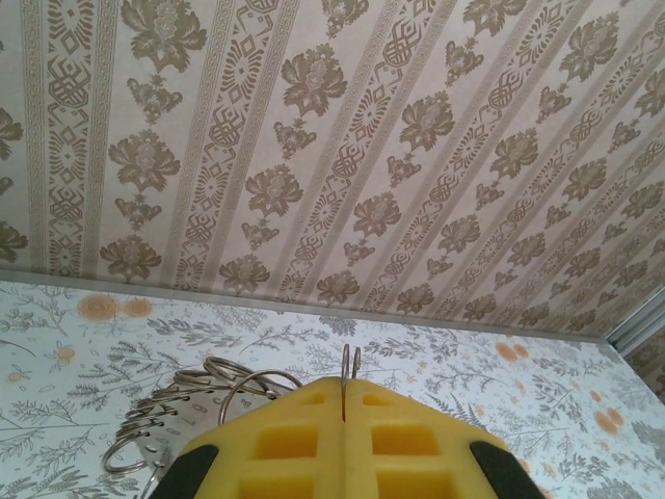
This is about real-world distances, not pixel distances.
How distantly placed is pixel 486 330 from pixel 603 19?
0.486 metres

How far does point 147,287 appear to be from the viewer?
0.518 metres

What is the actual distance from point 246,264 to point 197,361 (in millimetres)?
145

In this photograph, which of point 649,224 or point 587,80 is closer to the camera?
point 587,80

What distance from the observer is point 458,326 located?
2.299 feet

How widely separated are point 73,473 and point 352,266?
0.389 m

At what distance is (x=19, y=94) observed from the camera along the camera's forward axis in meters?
0.359

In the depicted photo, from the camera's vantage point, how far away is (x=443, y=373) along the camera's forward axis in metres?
0.587

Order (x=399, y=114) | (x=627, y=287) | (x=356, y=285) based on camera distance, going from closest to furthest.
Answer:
(x=399, y=114) < (x=356, y=285) < (x=627, y=287)

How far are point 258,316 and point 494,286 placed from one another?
0.407 metres

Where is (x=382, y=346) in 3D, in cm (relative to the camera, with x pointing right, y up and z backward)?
(6.7, -13.9, -58.3)

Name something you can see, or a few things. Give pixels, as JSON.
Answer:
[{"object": "keyring", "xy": [223, 387]}]

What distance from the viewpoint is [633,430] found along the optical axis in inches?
25.87

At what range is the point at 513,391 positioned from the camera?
617 mm

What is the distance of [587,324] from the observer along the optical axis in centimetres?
85.7

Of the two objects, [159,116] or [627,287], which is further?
[627,287]

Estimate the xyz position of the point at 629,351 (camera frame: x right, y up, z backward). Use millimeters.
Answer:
(650, -225, -887)

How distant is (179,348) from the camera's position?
453 millimetres
